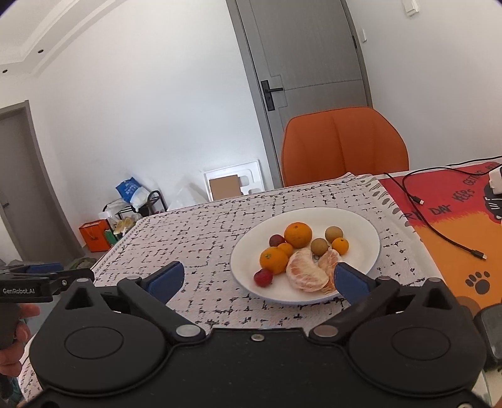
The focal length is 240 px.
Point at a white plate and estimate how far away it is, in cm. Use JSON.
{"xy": [361, 235], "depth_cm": 30.7}
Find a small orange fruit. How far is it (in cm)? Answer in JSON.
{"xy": [274, 260], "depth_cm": 29.9}
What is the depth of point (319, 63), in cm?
142.1
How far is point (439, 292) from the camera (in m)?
0.066
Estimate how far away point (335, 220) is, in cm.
35.7
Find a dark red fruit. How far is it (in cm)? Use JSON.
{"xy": [264, 276], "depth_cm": 28.7}
